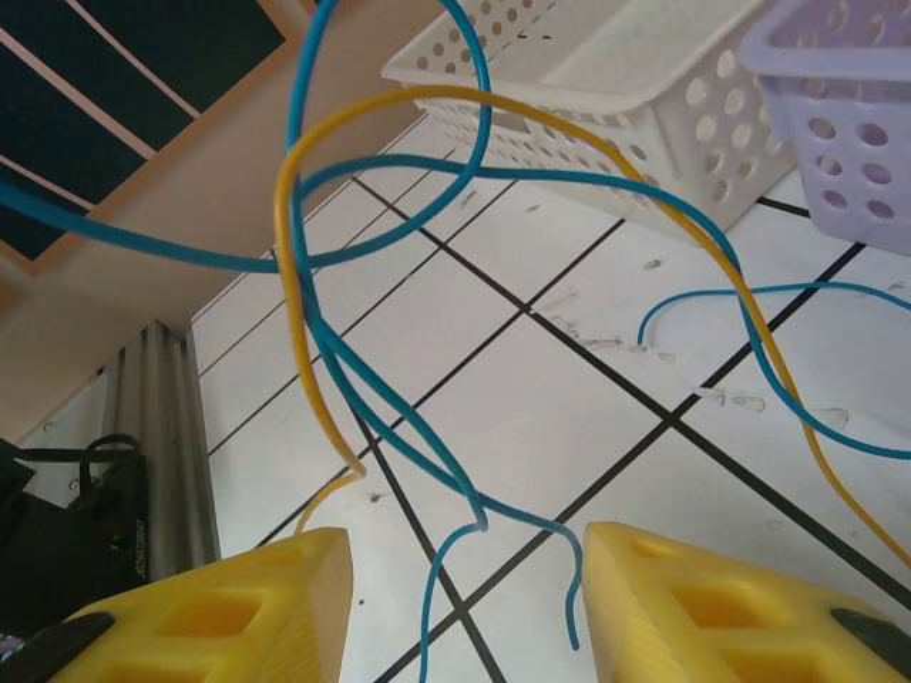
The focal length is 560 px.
Moving sideways, through which edge could the white basket at (644, 71) leave the frame after the shorter trip: right or left?
=> Right
If you were moving the white basket at (644, 71) instead, would you move it left or right, as the camera sees it, to put it dead centre?
=> Left
